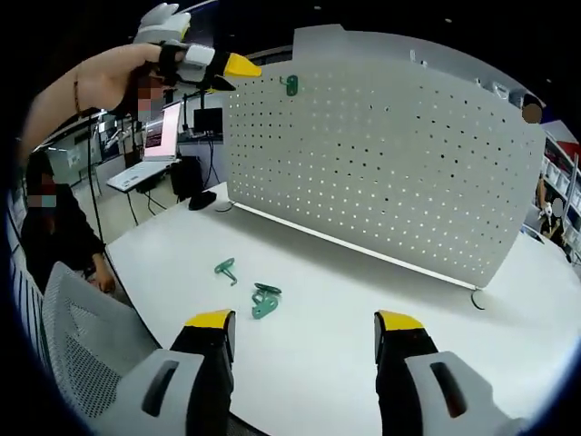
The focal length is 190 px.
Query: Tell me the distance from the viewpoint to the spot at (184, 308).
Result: It's roughly 24.2 cm from the lens.
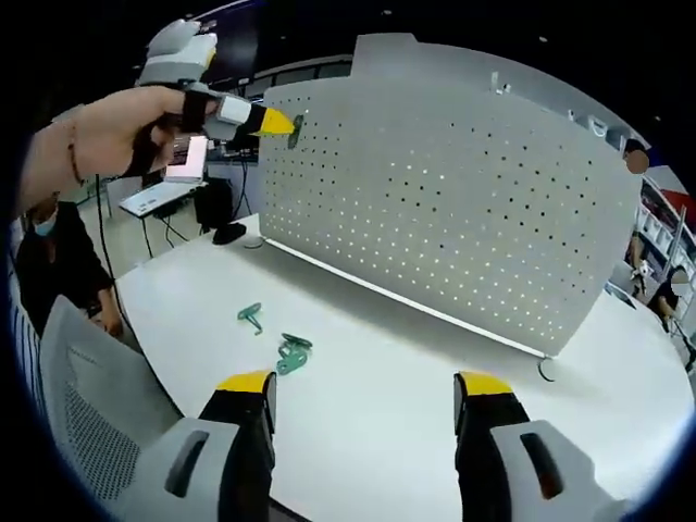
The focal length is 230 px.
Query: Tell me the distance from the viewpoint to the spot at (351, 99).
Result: It's roughly 29.7 cm from the lens.
